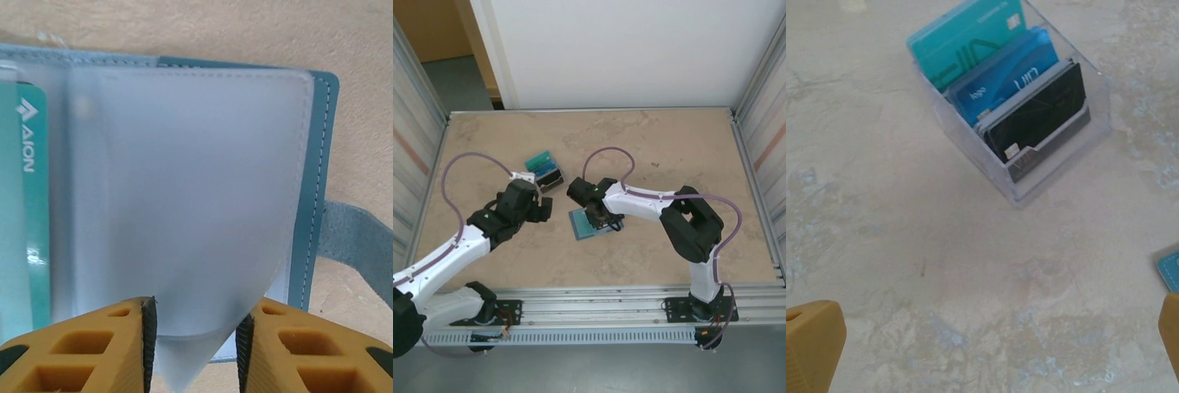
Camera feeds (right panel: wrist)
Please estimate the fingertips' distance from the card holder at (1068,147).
~18.1 centimeters.

